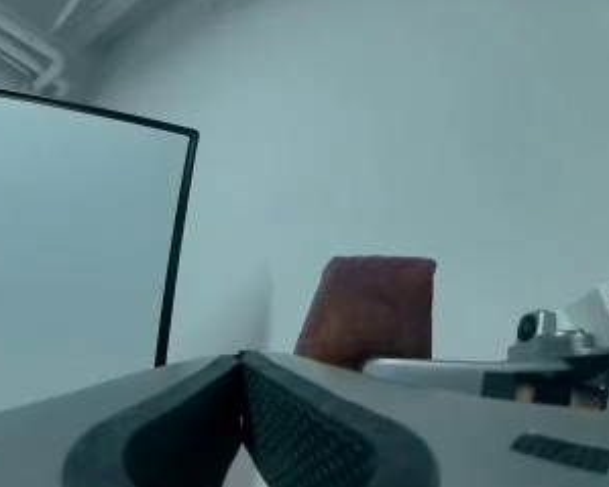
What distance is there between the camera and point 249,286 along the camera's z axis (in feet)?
3.094

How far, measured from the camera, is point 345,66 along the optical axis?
1.003m

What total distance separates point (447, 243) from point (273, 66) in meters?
0.965

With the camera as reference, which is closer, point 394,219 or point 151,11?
point 394,219

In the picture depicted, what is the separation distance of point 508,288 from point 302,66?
3.302 feet

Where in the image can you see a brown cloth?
[363,310]

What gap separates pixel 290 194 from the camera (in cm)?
96.8

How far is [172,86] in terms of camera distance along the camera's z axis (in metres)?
1.451

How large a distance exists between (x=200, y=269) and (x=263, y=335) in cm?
34.2

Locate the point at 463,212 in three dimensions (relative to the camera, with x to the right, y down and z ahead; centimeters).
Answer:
(39.4, -6.8, 74.6)

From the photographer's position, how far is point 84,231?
466 mm

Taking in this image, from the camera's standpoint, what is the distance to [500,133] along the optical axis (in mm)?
742

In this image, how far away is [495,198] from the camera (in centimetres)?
71.9

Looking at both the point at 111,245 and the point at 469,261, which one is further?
the point at 469,261

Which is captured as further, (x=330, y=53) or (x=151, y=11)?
(x=151, y=11)

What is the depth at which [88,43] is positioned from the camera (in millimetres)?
1924

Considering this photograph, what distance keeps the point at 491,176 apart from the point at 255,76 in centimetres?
98.2

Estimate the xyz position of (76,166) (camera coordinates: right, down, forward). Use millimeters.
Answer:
(-431, -142, 469)
